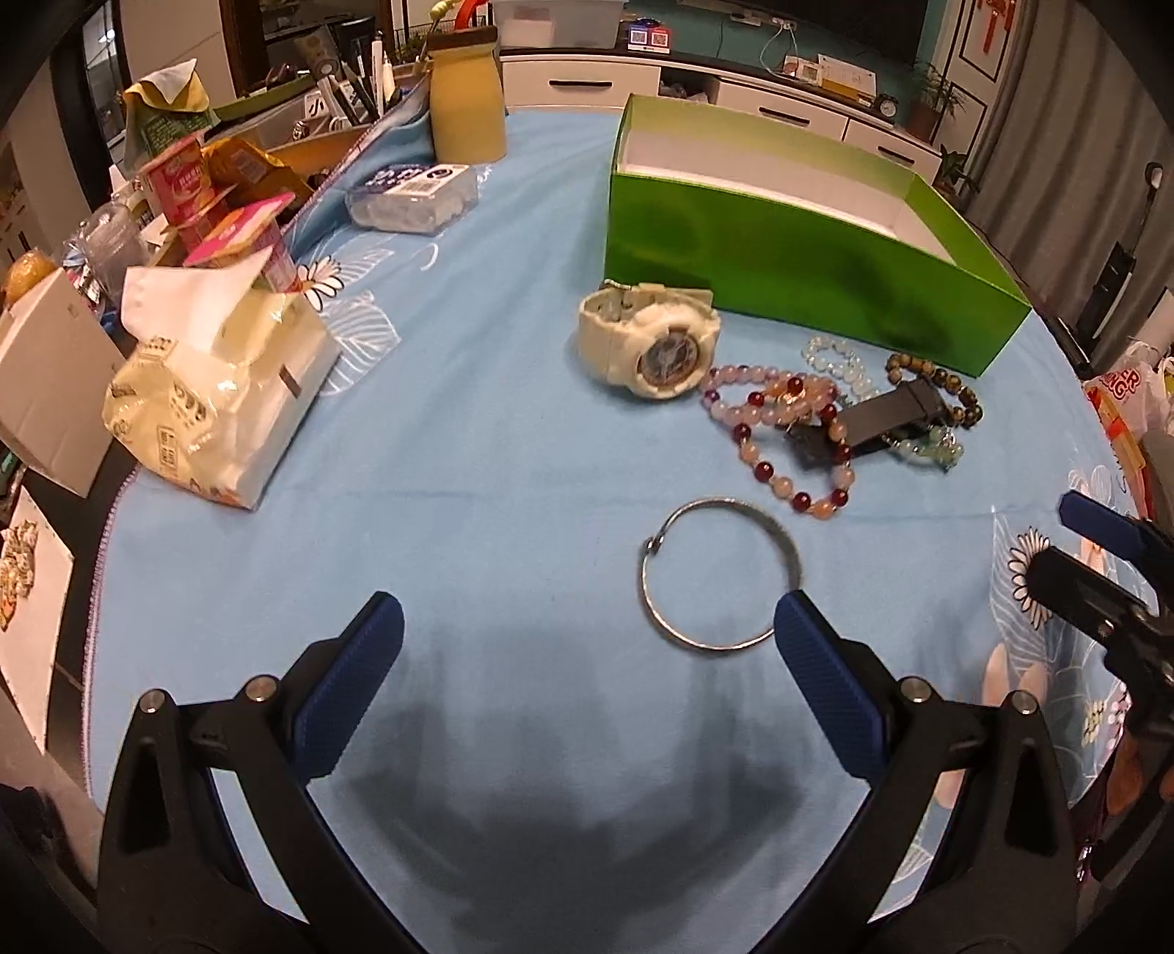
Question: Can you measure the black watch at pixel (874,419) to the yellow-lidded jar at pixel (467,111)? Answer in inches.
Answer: 15.4 in.

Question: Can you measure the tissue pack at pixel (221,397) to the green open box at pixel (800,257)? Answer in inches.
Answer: 10.8 in.

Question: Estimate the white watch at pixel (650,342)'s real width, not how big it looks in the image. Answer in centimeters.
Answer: 6.1 cm.

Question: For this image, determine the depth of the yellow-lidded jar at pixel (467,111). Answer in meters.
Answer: 0.294 m.

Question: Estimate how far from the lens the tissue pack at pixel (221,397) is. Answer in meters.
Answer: 0.136 m.

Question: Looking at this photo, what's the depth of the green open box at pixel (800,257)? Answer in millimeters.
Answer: 194 mm.

